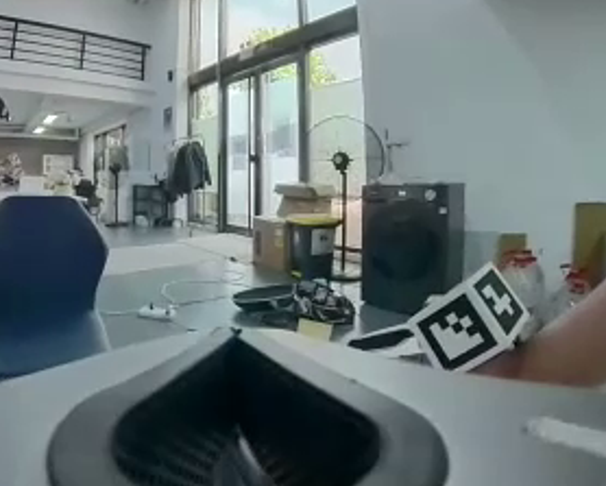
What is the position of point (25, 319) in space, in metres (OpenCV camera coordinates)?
(-0.848, 0.290, 0.823)

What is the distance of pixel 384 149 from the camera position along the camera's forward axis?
298.5cm

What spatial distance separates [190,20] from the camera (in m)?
4.870

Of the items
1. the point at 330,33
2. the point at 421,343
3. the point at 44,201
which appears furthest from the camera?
the point at 330,33

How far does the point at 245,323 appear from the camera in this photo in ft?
6.753

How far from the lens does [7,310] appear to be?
0.800m

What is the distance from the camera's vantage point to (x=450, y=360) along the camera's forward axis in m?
0.295

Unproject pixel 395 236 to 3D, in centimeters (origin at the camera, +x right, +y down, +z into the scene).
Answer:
(62.5, -3.4, 227.5)

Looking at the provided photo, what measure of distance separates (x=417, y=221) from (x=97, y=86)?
5740 millimetres

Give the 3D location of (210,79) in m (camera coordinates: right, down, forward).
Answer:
(-1.448, -2.647, 4.737)

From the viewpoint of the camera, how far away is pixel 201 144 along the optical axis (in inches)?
186.64

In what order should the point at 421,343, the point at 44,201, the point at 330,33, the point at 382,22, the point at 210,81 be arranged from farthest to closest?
1. the point at 210,81
2. the point at 330,33
3. the point at 382,22
4. the point at 44,201
5. the point at 421,343

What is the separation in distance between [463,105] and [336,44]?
1707 millimetres

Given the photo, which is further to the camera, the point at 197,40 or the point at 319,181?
the point at 197,40

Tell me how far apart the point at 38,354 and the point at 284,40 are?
4.173 meters

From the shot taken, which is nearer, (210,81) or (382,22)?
(382,22)

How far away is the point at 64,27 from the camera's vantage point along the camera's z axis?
399.4 centimetres

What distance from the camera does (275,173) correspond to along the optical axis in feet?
13.943

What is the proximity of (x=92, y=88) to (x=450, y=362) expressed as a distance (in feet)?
21.177

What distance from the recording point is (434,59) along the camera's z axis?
252.4 centimetres

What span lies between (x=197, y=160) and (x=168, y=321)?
3.321 m

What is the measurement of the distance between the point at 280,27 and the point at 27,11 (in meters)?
4.582

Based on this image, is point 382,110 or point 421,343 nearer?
point 421,343
